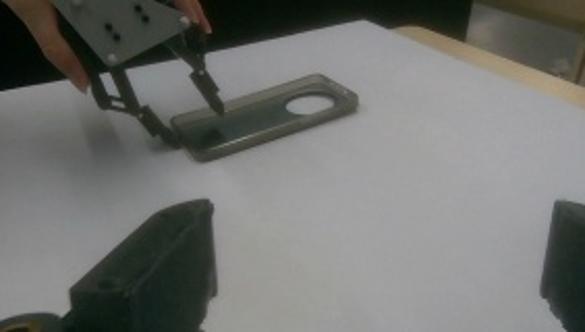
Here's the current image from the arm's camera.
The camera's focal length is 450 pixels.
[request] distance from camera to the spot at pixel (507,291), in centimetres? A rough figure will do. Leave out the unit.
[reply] 24
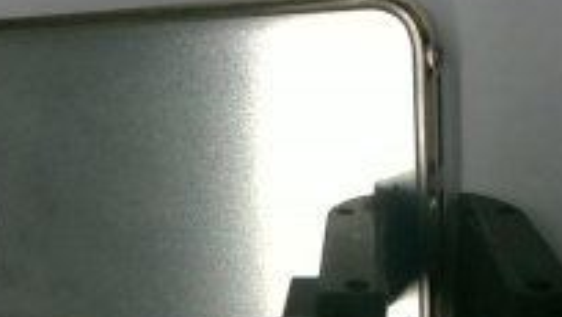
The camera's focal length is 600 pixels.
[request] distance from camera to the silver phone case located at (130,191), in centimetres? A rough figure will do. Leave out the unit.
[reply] 13
